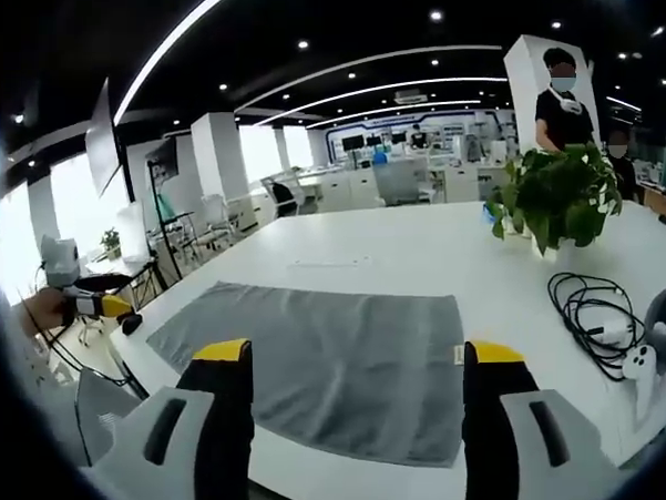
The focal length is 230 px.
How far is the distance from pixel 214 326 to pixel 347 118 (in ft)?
20.373

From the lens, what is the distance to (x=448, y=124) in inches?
196.15

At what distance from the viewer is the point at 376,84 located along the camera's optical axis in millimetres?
4320

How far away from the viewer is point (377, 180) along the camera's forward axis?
2.459m

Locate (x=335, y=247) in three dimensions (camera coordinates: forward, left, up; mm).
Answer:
(812, -8, 8)

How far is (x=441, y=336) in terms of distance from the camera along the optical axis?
34.7cm

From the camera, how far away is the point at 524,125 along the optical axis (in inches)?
84.83

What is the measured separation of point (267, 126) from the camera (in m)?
5.561

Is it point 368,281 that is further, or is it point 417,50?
point 417,50

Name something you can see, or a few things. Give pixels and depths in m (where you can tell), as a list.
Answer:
- white handheld controller [651, 363]
- table [429, 258]: 0.598 m
- potted plant [557, 197]
- coiled black cable [590, 308]

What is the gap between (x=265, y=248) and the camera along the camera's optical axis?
962 millimetres

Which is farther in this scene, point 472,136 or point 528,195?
point 472,136

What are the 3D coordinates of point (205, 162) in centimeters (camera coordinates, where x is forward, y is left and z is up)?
(404.0, 262.8, 173.2)

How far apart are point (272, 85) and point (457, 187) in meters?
3.764

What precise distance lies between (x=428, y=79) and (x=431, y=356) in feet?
18.151

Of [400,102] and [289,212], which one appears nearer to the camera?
[289,212]

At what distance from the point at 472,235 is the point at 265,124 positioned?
6202mm

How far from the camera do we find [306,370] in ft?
1.134
